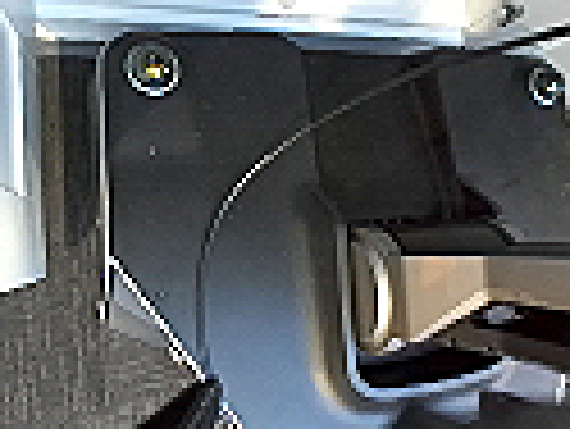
* **farther of the wide dark plate at [234, 230] and the point at [535, 130]:** The point at [535, 130]
* **the point at [389, 207] depth estimate:** 0.51 m
* **the point at [20, 66] z distance from camera:** 0.47 m
* **nearer item, the point at [376, 184] vs the point at [321, 353]:** The point at [321, 353]
* **the point at [444, 239] depth value:** 0.39 m
